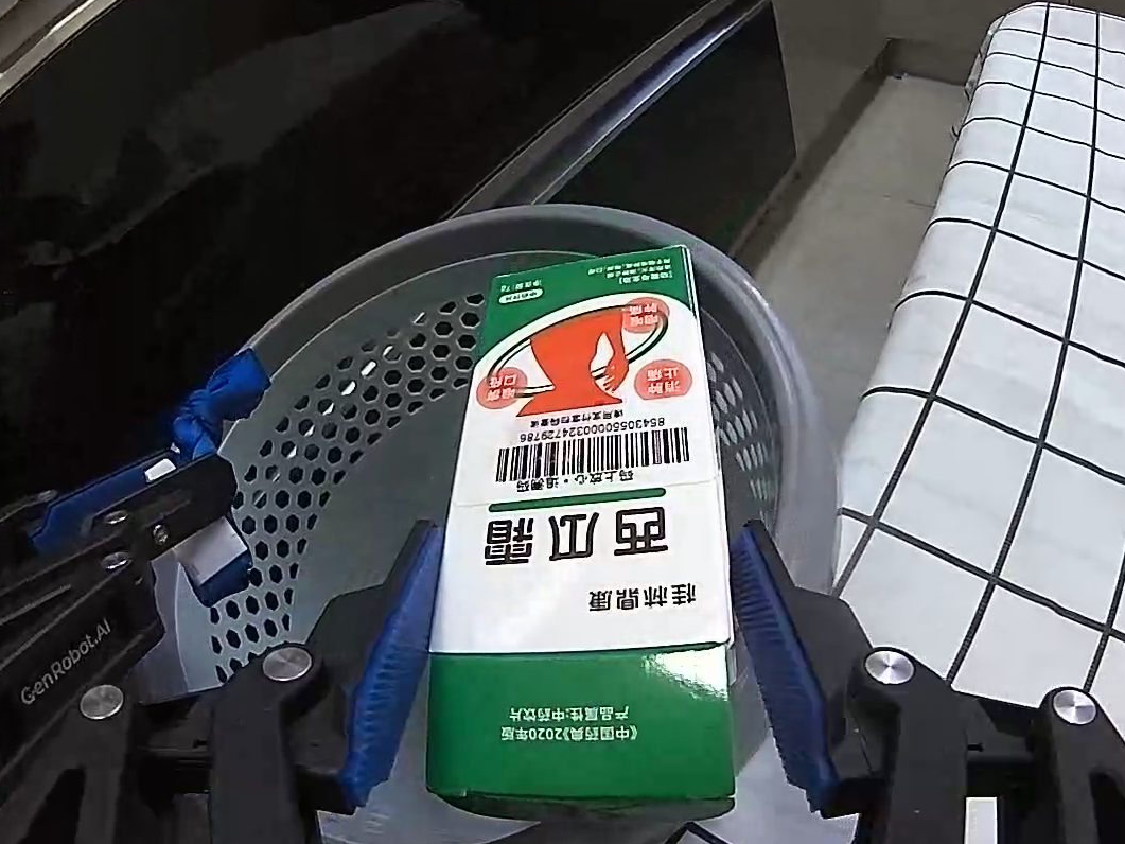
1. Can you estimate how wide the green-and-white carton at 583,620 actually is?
Approximately 0.050 meters.
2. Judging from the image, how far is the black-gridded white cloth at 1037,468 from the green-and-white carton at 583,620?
I get 0.146 meters.
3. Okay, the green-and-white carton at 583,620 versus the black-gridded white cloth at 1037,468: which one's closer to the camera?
The closer one is the green-and-white carton.
